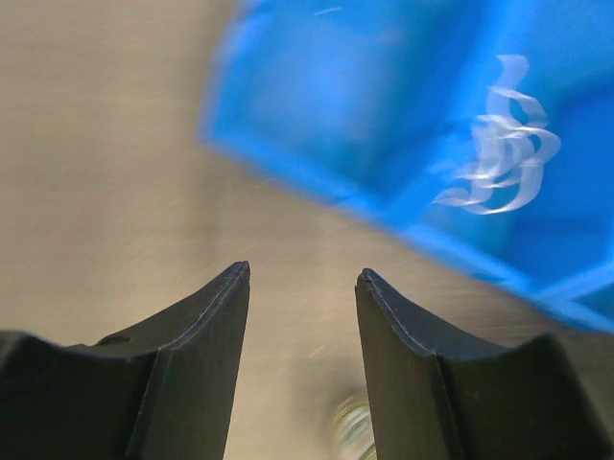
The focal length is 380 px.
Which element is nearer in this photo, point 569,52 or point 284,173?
point 284,173

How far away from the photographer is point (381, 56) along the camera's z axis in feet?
1.122

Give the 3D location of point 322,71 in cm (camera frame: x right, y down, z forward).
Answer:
(1.3, -13.9, 33.0)

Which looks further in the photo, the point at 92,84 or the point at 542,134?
the point at 542,134

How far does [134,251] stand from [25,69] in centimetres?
15.8

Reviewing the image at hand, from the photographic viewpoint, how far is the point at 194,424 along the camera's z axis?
0.080 metres

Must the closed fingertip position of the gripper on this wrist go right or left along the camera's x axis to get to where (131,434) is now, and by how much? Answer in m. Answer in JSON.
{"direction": "left", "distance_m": 0.025}

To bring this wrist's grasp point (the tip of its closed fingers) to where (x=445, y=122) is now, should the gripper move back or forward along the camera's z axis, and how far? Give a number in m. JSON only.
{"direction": "forward", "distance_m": 0.086}

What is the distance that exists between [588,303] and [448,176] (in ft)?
0.724

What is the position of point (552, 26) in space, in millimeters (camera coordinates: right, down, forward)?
(205, -171, 313)

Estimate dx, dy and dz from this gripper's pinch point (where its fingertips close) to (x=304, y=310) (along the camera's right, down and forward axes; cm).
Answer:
(-0.1, 5.2, 17.6)

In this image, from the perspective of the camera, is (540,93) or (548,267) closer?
(548,267)

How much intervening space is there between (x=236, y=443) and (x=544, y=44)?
437mm

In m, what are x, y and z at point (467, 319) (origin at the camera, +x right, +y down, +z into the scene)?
(0.154, 0.087, 0.361)

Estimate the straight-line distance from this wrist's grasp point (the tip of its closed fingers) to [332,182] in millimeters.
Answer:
139

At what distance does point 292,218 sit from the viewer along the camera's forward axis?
0.324 meters

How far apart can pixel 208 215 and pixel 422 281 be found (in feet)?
0.664

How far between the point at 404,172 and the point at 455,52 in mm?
96

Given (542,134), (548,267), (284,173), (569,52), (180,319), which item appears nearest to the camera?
(180,319)

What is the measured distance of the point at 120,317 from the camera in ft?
0.957

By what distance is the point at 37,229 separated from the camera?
11.03 inches

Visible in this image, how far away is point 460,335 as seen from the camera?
8.1cm

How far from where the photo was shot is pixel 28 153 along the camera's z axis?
0.279m

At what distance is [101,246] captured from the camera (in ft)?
0.950

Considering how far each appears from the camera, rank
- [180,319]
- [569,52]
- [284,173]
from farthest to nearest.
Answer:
[569,52], [284,173], [180,319]

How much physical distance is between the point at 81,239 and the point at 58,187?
0.140 ft

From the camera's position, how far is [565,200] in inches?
12.28
